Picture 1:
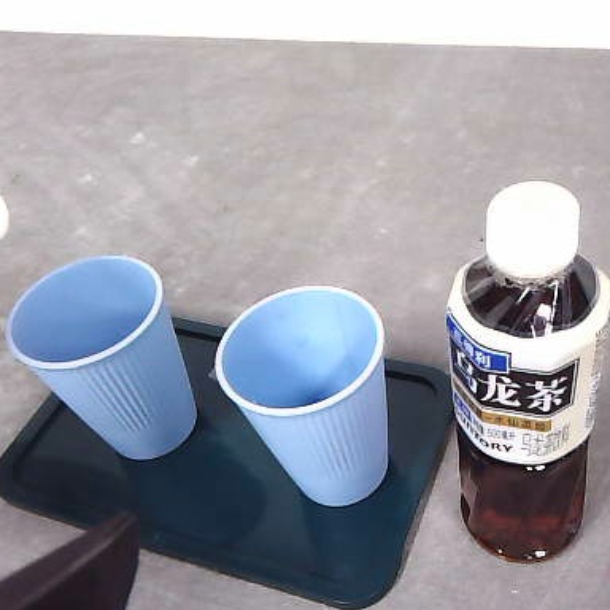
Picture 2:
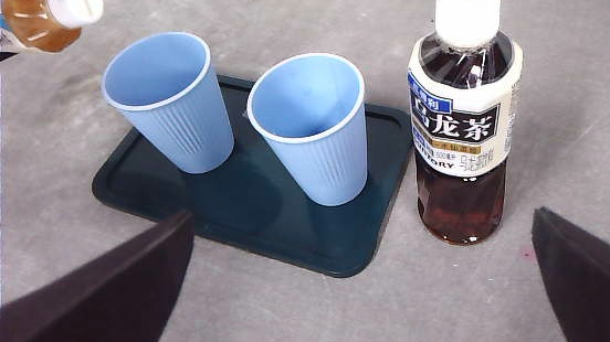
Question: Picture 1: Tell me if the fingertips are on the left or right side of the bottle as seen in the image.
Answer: Left.

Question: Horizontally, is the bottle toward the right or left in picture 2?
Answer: Right.

